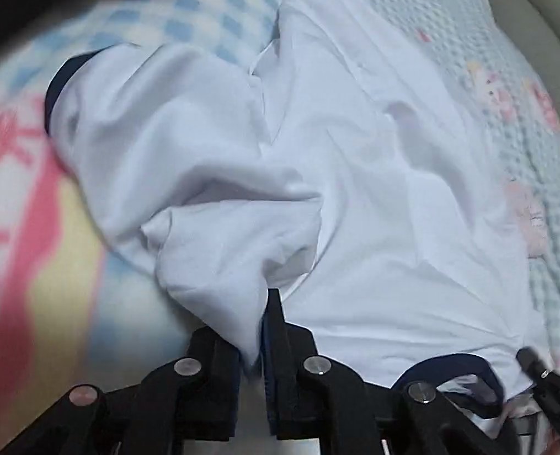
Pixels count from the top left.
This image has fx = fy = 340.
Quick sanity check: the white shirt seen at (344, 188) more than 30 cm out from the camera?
no
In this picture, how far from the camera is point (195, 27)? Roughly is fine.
15 cm
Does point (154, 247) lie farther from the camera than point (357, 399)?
yes
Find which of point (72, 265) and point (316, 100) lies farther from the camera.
point (316, 100)
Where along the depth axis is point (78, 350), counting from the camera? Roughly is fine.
8 cm
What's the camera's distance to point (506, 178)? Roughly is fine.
44 cm
